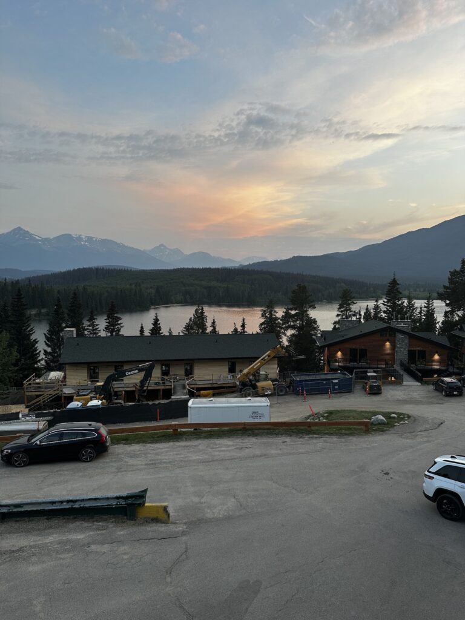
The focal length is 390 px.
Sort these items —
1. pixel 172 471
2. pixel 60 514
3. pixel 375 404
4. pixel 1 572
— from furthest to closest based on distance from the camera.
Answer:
pixel 375 404 → pixel 172 471 → pixel 60 514 → pixel 1 572

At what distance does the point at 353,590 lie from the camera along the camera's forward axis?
351 inches

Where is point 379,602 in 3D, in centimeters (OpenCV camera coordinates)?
(321, 636, 853)

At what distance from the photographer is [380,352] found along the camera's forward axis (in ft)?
145

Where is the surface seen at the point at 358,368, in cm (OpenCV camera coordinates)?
(1431, 662, 4444)

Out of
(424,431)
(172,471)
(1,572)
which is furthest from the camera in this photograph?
(424,431)

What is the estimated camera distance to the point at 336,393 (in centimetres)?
3638

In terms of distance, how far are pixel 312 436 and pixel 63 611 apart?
1501 centimetres

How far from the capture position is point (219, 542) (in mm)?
10805

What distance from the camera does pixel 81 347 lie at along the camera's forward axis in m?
41.6

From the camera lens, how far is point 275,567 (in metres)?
9.70

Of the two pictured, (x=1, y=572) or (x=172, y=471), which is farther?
(x=172, y=471)

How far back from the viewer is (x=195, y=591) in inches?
346

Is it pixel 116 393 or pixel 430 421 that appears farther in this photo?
pixel 116 393

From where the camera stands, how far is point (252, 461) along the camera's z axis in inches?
678

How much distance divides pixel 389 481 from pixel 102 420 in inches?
813

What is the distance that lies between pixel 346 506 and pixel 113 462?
33.3ft

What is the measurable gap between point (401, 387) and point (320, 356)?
956 inches

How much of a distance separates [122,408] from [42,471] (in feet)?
39.4

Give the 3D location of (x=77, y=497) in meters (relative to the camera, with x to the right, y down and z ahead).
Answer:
(-4.72, 5.72, 11.92)

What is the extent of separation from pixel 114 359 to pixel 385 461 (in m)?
30.1

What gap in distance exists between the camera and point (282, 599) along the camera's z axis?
8586mm
